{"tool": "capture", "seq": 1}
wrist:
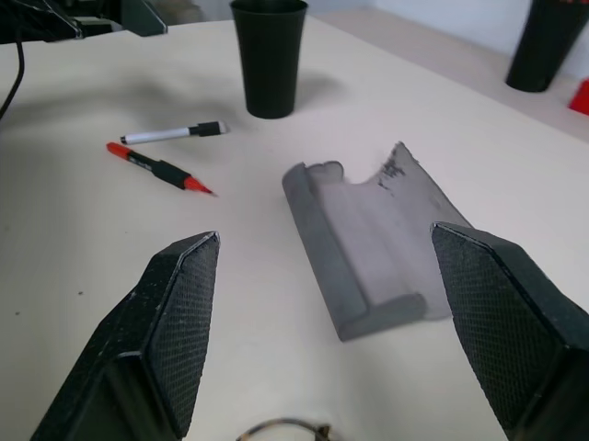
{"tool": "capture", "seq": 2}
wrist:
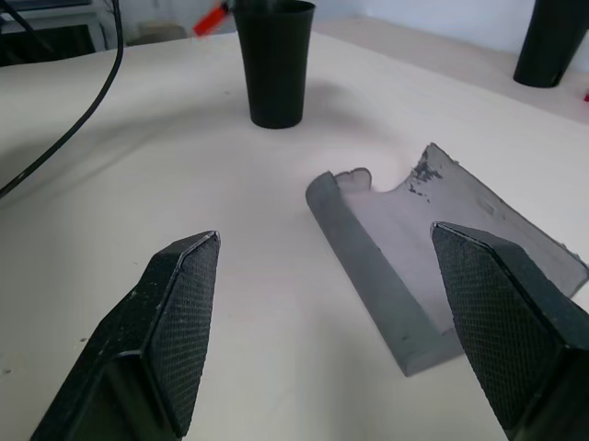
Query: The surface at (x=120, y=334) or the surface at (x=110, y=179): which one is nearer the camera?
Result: the surface at (x=120, y=334)
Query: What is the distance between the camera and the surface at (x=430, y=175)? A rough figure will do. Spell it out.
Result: twenty-nine centimetres
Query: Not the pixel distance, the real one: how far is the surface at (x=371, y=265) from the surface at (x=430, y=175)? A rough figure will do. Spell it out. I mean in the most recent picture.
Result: twelve centimetres
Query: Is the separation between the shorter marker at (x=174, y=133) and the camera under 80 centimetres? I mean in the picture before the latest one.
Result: yes
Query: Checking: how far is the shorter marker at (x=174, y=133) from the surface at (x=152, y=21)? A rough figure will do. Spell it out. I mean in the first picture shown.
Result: twelve centimetres
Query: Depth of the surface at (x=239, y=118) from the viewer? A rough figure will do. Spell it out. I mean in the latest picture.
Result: forty-two centimetres
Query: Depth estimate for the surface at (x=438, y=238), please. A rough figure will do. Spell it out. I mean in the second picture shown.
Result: ten centimetres
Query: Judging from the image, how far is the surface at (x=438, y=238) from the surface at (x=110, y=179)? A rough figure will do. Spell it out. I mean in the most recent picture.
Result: thirty centimetres
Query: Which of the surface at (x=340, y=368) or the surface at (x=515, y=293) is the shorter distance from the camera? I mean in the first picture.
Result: the surface at (x=515, y=293)
